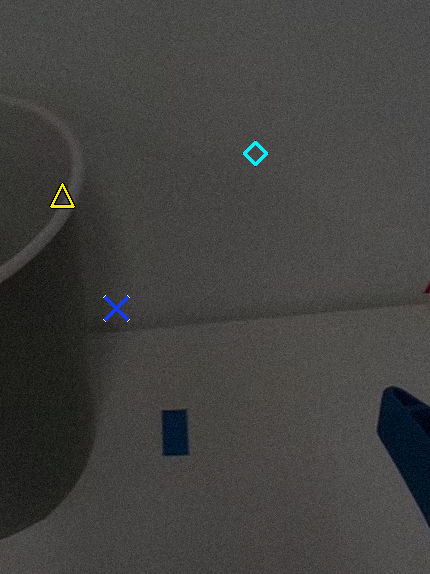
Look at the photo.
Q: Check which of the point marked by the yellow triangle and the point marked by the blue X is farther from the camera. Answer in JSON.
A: {"result": "point marked by the blue X"}
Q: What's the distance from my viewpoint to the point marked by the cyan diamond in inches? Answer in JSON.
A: {"result_in": 17.4}
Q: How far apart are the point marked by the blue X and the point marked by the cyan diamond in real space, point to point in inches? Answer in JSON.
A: {"result_in": 7.2}
